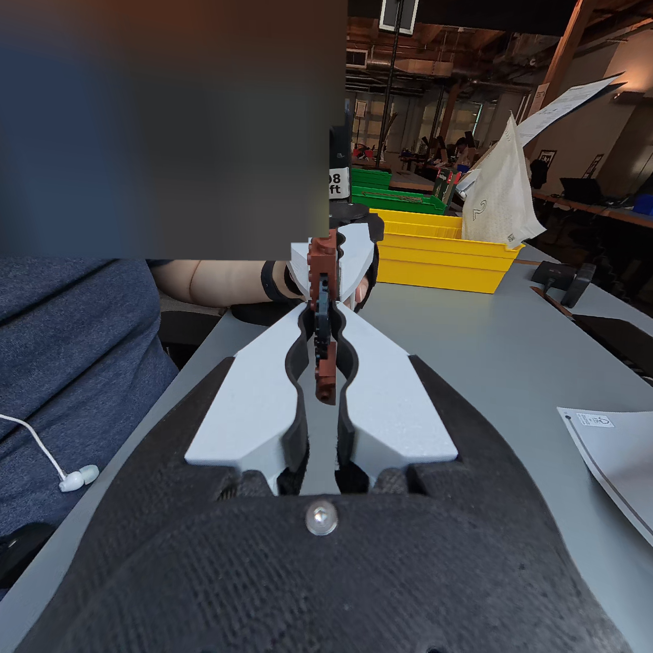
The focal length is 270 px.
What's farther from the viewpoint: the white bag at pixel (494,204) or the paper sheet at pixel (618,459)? white bag
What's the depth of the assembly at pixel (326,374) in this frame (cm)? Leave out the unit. 12.0
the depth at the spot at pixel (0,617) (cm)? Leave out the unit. 14.7
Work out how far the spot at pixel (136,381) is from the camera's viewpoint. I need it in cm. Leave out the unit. 26.7
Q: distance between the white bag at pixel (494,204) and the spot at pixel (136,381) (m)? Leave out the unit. 0.636
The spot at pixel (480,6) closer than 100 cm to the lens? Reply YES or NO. NO
